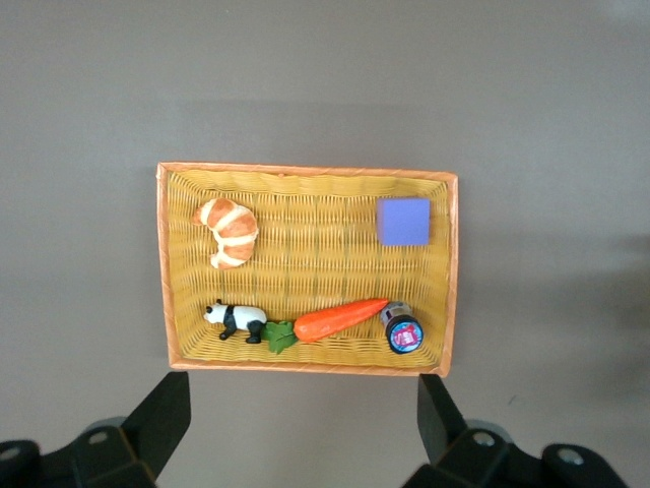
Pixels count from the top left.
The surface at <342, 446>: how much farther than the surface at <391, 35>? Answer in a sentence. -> Along the depth axis, the surface at <342, 446> lies beyond the surface at <391, 35> by 9.2 cm.
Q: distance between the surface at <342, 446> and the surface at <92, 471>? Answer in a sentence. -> The vector from the surface at <342, 446> to the surface at <92, 471> has a length of 61.5 cm.
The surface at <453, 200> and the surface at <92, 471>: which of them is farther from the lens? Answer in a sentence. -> Looking at the surface at <453, 200> and the surface at <92, 471>, the one further back is the surface at <453, 200>.
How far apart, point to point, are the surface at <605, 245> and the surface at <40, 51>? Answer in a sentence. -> The distance separating the surface at <605, 245> and the surface at <40, 51> is roughly 86.5 cm.
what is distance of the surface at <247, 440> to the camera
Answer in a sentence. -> From the viewpoint of this photo, the surface at <247, 440> is 63.3 cm away.
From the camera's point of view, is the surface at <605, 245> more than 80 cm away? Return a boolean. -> false
